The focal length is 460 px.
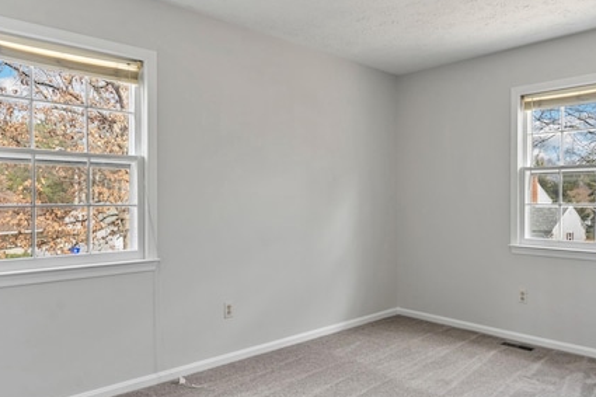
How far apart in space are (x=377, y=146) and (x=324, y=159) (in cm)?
80

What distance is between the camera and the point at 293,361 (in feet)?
11.8

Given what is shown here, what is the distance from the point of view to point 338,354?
12.3ft

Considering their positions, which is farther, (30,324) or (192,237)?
(192,237)

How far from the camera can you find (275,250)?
13.0ft

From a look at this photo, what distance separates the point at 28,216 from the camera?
2.86m

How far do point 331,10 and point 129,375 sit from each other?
2833mm

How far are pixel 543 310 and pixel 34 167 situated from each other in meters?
3.91

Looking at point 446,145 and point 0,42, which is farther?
point 446,145

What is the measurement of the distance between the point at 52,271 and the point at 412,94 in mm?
3638

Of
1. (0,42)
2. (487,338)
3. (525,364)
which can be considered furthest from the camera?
(487,338)

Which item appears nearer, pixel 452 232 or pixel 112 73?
pixel 112 73

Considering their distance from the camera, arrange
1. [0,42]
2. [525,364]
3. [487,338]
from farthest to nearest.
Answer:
[487,338] → [525,364] → [0,42]

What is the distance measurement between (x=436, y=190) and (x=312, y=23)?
2.09 m

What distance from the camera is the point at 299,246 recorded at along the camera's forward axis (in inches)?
162

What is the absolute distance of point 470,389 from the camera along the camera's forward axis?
118 inches

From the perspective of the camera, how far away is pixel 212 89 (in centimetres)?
354

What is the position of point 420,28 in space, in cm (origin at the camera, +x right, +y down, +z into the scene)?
(96, -133, 358)

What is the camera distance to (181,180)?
338cm

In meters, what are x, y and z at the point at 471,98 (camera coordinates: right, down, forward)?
(1.66, -0.95, 4.29)

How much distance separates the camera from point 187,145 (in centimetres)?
340

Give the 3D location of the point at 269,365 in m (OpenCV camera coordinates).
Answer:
(-0.20, 1.26, 3.53)

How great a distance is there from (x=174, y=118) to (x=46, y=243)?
1.12 m
